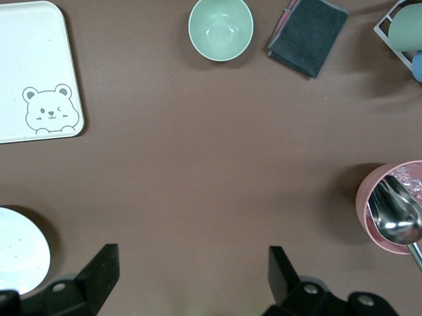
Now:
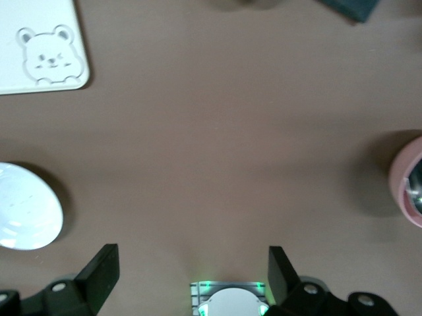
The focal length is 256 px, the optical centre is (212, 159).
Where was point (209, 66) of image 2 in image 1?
[190, 115]
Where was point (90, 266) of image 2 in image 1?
on the gripper
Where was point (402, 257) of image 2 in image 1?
[381, 285]
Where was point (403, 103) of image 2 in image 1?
[358, 141]
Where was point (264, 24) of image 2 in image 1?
[235, 79]
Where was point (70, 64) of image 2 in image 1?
[67, 115]
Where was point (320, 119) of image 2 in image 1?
[289, 157]
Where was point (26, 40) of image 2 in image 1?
[29, 97]
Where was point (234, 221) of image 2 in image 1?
[219, 256]
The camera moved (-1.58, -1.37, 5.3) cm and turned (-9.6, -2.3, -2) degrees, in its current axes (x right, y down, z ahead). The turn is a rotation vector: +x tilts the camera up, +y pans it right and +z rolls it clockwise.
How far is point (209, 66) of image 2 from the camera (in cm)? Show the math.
In image 1: (190, 115)
Lens distortion: small
With the camera's turn undone = (190, 115) rotated by (9.6, 2.3, 2) degrees = (202, 69)
Parallax in x = 202 - 209 = -7 px, too small to triangulate
Estimated depth: about 46.9 cm
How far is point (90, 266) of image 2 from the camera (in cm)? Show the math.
In image 1: it moves with the camera, so can't triangulate
Estimated depth: about 12.3 cm
